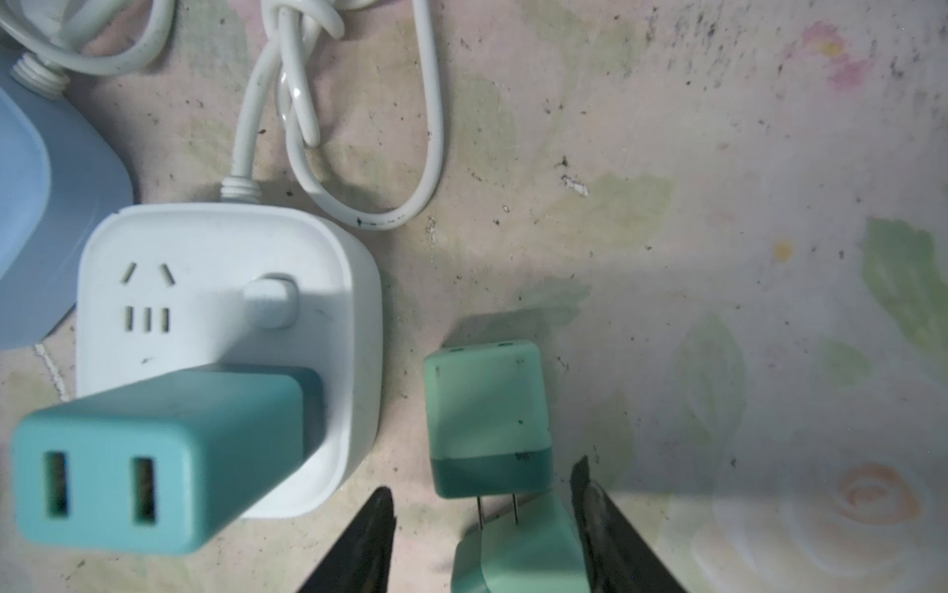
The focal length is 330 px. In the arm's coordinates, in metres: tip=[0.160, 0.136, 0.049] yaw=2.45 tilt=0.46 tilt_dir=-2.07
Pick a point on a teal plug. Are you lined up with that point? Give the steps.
Teal plug: at (143, 464)
Going straight down, the gripper lands at: (484, 476)
Error right in the picture ~ -0.067 m
Error up in the picture ~ 0.020 m
Picture right, in the arm's axes = (cos(yaw), sin(yaw)) = (cos(2.45), sin(2.45)) = (-0.770, 0.638)
Picture up, in the arm's axes = (-sin(yaw), cos(yaw)) = (-0.638, -0.770)
Move = error right * picture right + error up * picture up = -0.067 * (-0.770, 0.638) + 0.020 * (-0.638, -0.770) = (0.039, -0.058) m
New position = tip + move = (0.160, 0.136) + (0.039, -0.058) = (0.199, 0.078) m
Length of the move = sqrt(0.039**2 + (-0.058)**2) = 0.070 m
Lined up (within 0.02 m)? 0.070 >= 0.02, so no
